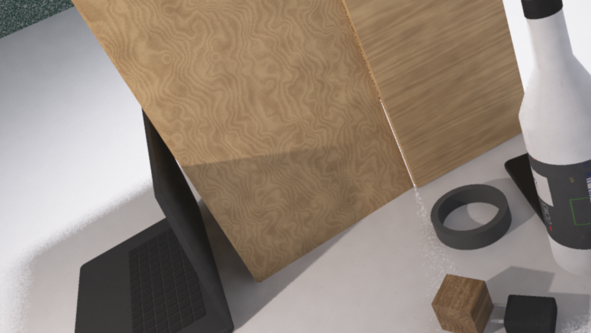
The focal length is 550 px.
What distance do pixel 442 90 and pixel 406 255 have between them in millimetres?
224

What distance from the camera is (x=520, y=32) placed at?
1043mm

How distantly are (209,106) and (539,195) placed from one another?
37.6 cm

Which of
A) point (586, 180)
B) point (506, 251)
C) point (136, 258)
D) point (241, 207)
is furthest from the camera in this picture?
point (136, 258)

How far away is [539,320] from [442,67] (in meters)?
0.339

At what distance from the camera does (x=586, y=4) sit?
102.2 cm

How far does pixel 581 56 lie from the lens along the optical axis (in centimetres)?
89.3

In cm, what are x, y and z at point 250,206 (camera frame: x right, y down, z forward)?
(-6.0, 5.3, 72.8)

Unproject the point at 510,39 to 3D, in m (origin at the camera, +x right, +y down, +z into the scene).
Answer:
(0.283, -0.168, 0.727)

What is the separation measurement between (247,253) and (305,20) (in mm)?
319

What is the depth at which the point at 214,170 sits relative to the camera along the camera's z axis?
69.0 centimetres

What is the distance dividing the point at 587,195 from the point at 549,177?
0.122 ft

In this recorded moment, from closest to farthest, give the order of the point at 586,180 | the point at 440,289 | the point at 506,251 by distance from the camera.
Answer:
the point at 586,180 → the point at 440,289 → the point at 506,251

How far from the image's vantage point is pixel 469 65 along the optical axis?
2.392 feet

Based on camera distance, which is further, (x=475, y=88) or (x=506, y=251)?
(x=475, y=88)

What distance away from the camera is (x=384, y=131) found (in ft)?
2.470

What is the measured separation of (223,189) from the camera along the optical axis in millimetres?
705

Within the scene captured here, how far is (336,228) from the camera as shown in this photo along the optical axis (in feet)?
2.587

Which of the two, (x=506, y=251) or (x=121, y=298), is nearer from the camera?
(x=506, y=251)

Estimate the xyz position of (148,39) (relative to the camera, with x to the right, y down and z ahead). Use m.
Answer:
(-0.161, -0.139, 0.604)

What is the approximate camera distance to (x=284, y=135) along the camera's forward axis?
0.705 m

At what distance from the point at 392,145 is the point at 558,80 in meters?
0.314

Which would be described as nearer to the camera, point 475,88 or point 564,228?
point 564,228
